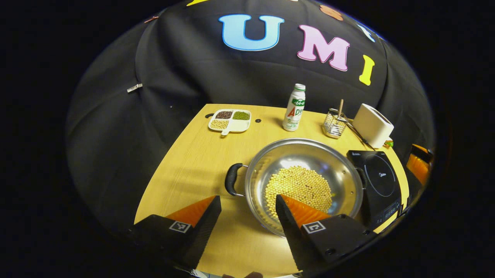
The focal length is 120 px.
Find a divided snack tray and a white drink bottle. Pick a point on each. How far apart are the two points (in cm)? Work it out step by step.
Divided snack tray: pixel (230, 120), depth: about 48.2 cm
White drink bottle: pixel (294, 108), depth: about 40.2 cm
Offset in the image plane: about 23.8 cm
Depth offset = 48.2 - 40.2 = 8.0 cm
Distance = sqrt(offset in the image plane^2 + depth offset^2) = sqrt(23.8^2 + 8.0^2) = 25.1 cm
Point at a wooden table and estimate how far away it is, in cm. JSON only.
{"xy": [193, 165], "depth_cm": 31.9}
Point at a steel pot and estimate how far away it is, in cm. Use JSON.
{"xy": [306, 182], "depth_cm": 29.1}
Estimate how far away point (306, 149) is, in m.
0.32
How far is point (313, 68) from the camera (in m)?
0.51
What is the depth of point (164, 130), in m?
0.64
